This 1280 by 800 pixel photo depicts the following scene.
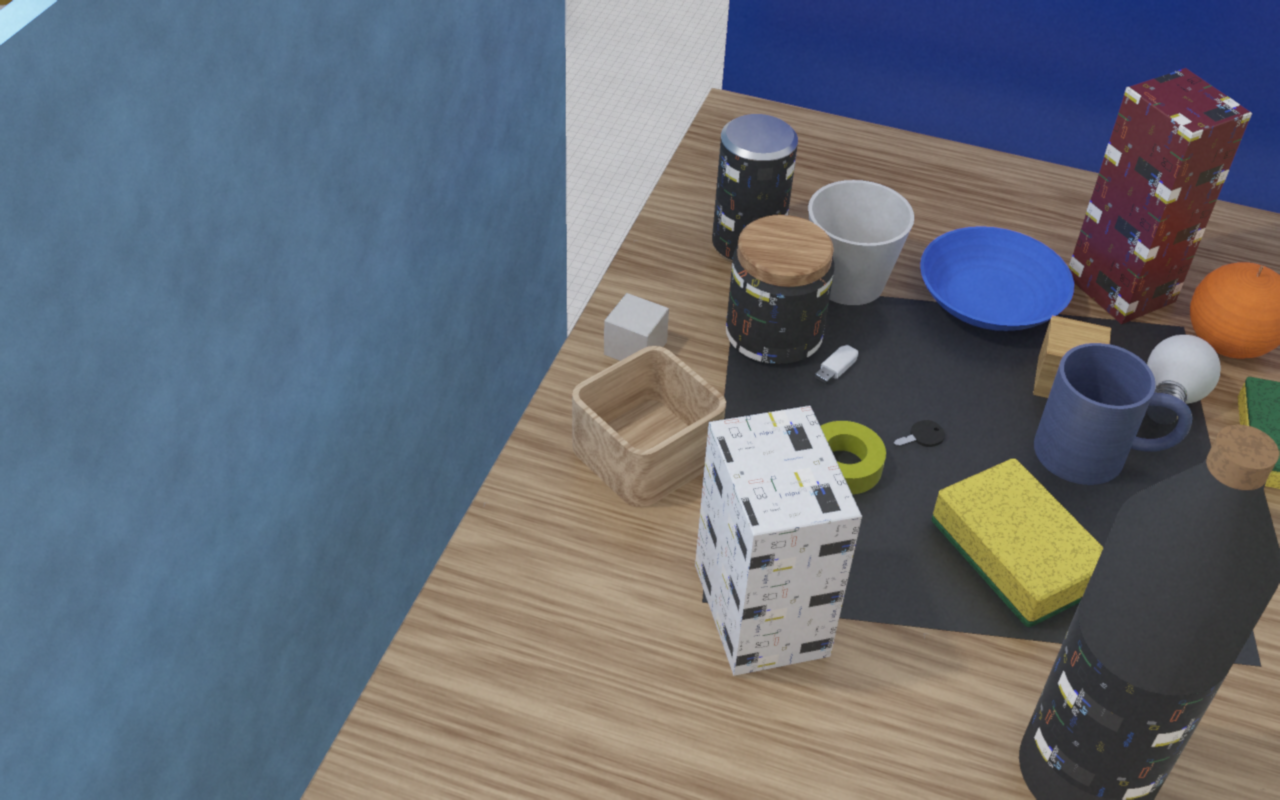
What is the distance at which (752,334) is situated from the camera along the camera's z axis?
3.806ft

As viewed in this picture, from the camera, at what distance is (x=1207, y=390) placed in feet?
3.72

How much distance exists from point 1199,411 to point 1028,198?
0.969 feet

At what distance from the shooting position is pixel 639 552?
3.405 ft

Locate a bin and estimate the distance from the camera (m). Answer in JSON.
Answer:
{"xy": [645, 419], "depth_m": 1.128}

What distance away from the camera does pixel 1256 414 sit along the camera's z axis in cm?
112.5

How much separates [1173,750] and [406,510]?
811 millimetres

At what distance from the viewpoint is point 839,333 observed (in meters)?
1.21

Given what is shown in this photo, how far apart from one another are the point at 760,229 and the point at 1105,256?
1.027ft

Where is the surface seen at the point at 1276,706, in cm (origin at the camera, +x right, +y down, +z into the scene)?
(43.4, 20.9, 96.2)

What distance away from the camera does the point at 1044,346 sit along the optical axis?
1167mm

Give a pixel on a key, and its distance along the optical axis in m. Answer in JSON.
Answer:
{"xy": [923, 434], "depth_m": 1.126}

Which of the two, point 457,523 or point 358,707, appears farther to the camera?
point 457,523

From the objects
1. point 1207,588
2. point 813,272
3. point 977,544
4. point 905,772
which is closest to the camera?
point 1207,588

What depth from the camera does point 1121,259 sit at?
3.948 ft

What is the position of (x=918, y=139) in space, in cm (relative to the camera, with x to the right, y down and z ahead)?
(28.0, -26.2, 141.9)

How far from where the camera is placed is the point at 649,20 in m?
2.97

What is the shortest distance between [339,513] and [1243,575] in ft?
2.59
